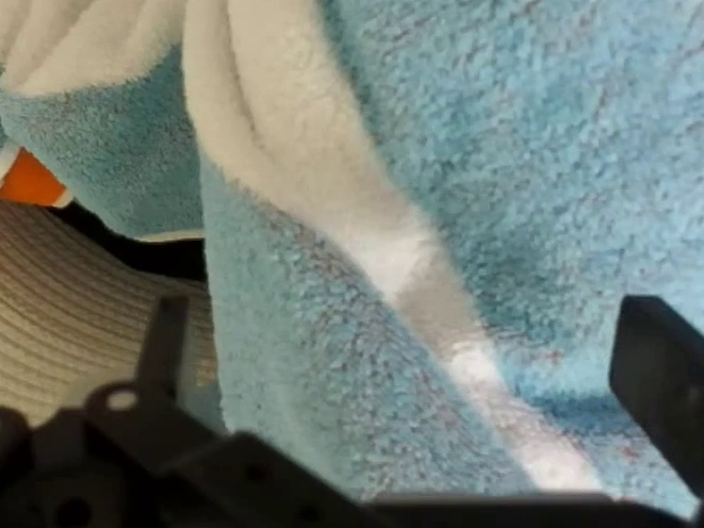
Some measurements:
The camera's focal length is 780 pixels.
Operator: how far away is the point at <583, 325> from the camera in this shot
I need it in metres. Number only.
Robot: 0.191
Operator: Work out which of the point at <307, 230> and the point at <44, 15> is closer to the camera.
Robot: point at <307, 230>
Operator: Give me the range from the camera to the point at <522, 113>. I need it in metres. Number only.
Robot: 0.173
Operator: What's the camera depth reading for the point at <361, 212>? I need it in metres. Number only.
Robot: 0.189
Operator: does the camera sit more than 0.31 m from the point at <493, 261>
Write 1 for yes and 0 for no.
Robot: 0
